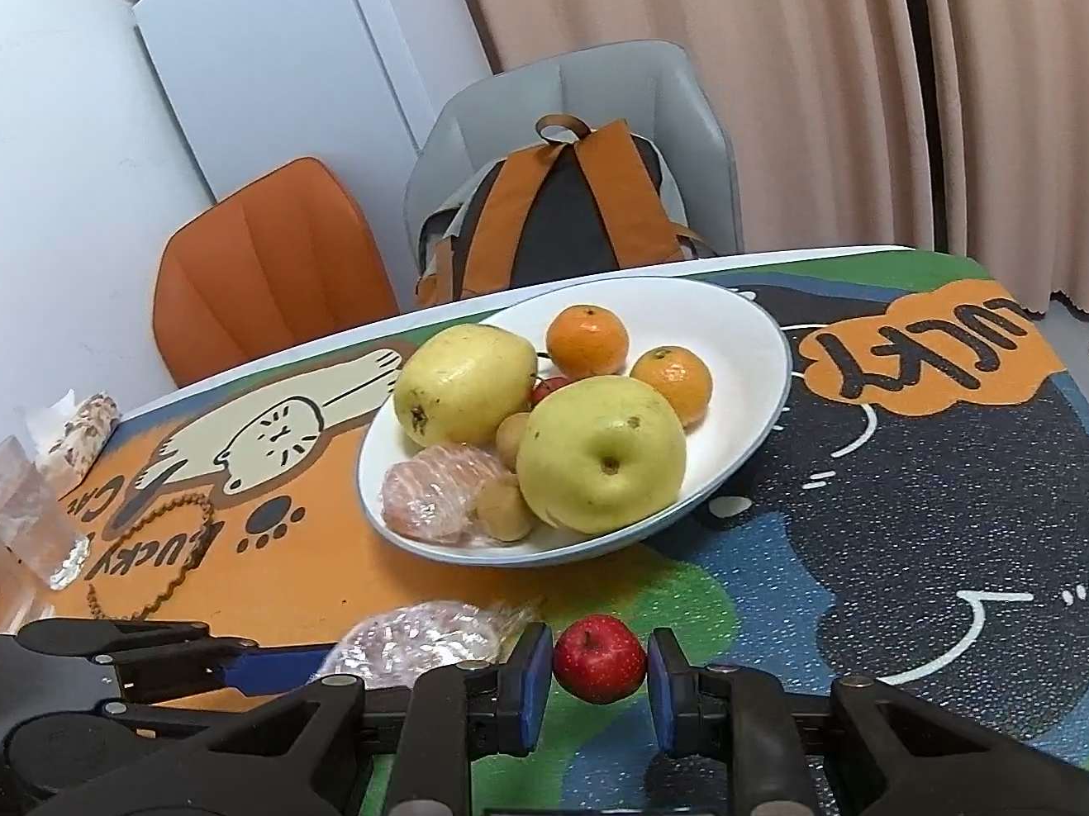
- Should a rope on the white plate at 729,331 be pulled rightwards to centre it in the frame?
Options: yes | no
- no
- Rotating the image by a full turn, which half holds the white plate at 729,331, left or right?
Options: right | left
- right
